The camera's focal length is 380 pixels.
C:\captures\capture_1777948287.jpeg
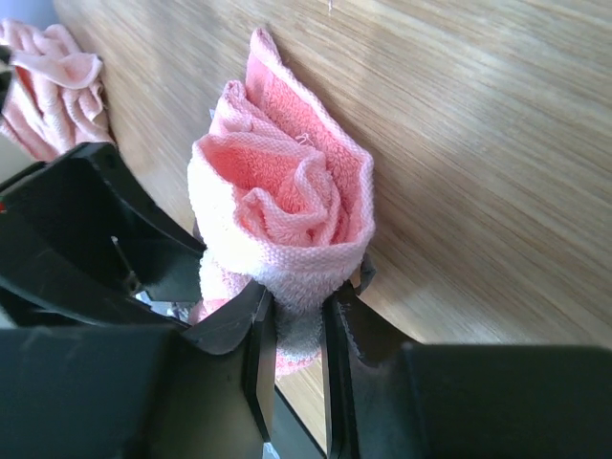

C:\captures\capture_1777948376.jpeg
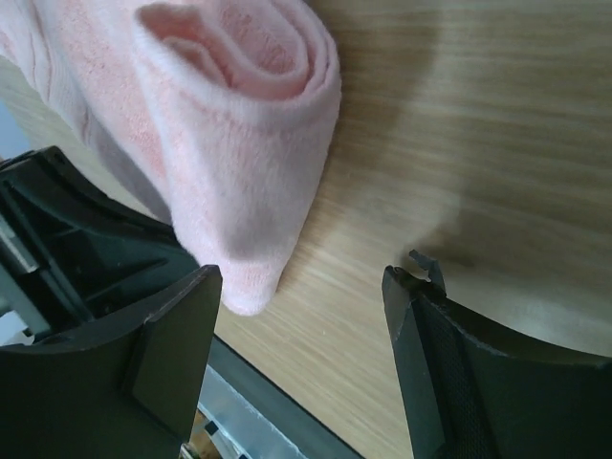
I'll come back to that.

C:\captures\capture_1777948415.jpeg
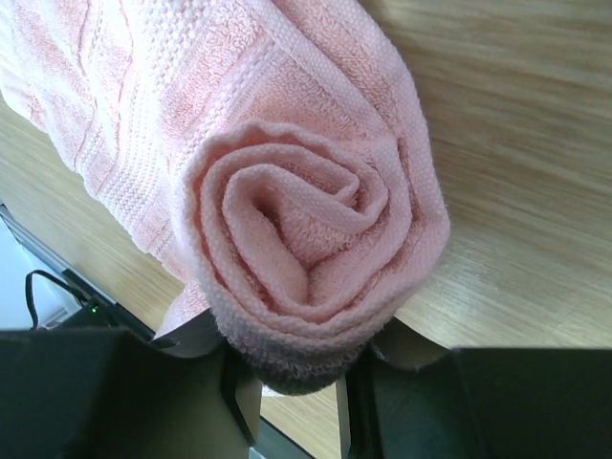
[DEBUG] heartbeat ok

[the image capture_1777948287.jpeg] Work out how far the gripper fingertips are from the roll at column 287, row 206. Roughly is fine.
Something like 4 cm.

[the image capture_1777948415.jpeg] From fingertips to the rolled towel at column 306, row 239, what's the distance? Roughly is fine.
The rolled towel at column 306, row 239 is 5 cm away.

